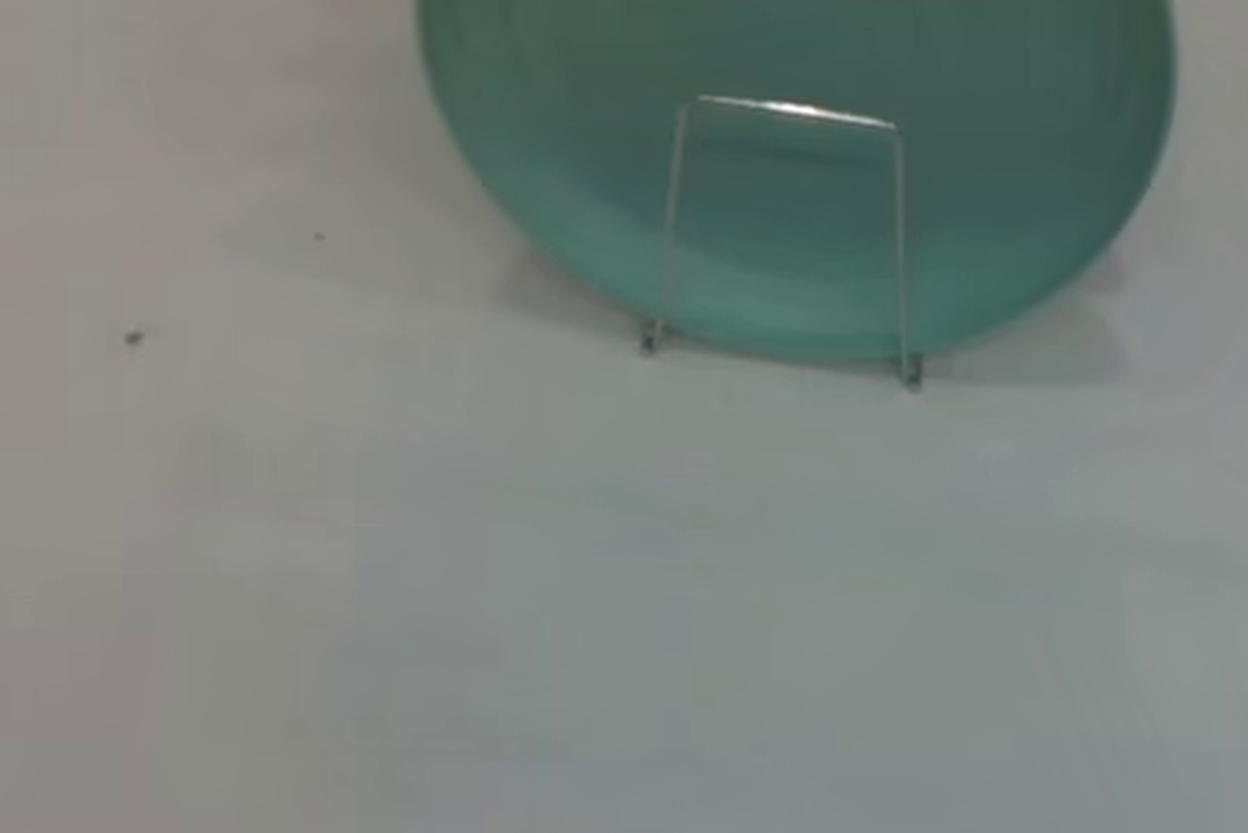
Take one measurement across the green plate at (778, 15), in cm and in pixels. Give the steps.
Real span ≈ 20.8 cm
Opposite edges: (461, 153), (1163, 153)
Apparent span = 1163 - 461 = 702 px
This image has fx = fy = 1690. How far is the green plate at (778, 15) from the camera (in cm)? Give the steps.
Distance = focal length × real span / apparent span = 1690 × 20.8 / 702 = 50.1 cm
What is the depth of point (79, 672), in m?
0.47
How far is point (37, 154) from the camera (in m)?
0.56
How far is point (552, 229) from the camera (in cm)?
53.0
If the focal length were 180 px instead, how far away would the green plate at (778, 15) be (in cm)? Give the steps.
Distance = focal length × real span / apparent span = 180 × 20.8 / 702 = 5.3 cm
